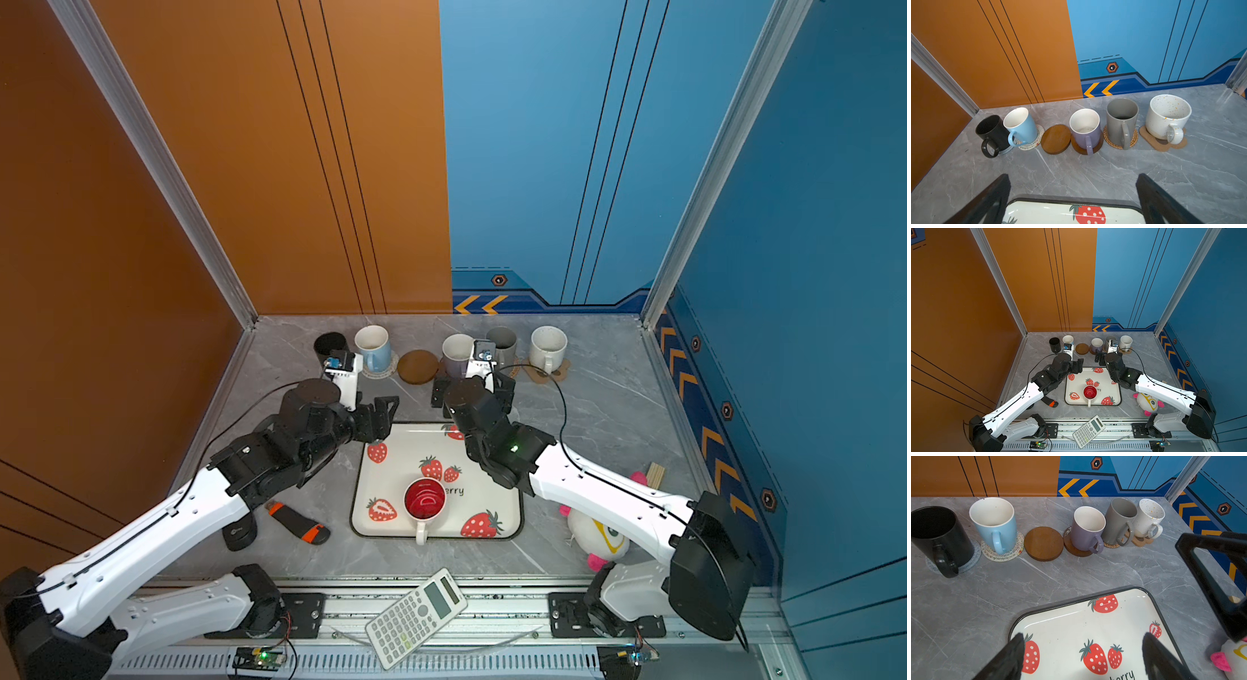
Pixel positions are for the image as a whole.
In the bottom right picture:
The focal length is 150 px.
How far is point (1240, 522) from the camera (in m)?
0.55
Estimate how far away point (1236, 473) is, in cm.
55.0
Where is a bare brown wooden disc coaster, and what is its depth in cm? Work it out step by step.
Position in the image: (1043, 544)
Edges: (1024, 544), (1063, 544)
Span in pixels = 1063 - 1024 = 39 px
Real span ≈ 10.7 cm
Distance from the camera = focal length × real span / span in pixels = 150 × 10.7 / 39 = 41.2 cm
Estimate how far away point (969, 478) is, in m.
0.45
